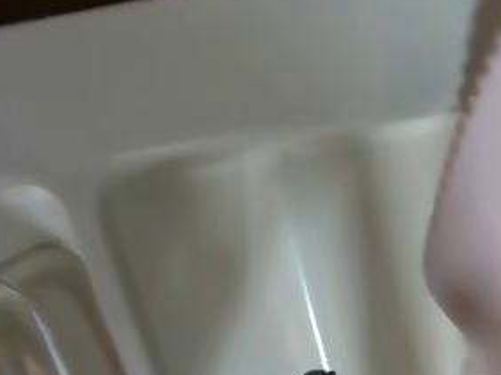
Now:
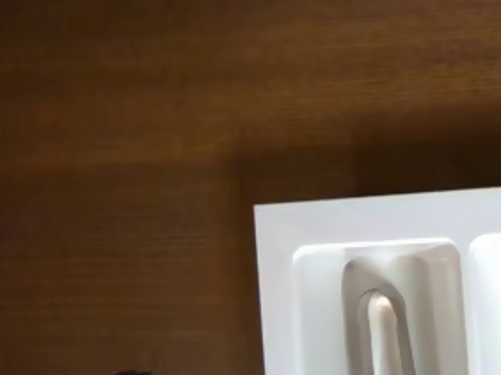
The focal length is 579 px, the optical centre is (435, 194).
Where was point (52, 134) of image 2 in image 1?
out of view
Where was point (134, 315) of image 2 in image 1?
out of view
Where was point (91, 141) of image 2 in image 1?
out of view
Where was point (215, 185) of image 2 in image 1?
out of view
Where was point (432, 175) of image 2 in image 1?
out of view
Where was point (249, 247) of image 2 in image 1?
out of view
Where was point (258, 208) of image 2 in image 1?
out of view
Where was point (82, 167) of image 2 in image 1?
out of view
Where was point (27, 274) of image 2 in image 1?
out of view
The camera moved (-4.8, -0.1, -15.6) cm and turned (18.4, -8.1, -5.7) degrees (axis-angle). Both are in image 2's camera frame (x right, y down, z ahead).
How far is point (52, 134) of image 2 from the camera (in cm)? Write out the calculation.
Match in image 1: out of view, so can't triangulate
Depth: about 33.9 cm
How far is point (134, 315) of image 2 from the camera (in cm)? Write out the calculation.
Match in image 1: out of view, so can't triangulate
Depth: about 32.5 cm
